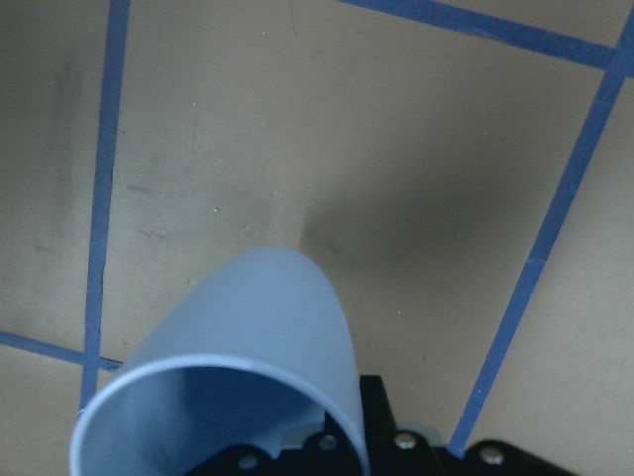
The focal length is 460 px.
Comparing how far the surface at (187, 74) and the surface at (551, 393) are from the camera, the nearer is the surface at (187, 74).
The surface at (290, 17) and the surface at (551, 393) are 25.0 cm apart.
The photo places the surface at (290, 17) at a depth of 21.4 cm.
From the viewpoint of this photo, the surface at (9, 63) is 23.1 cm away.
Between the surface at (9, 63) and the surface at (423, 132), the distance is 21.2 cm.
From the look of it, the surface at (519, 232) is 23.8 cm from the camera.
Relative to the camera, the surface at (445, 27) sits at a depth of 21.0 cm.
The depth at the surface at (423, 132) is 22.6 cm.
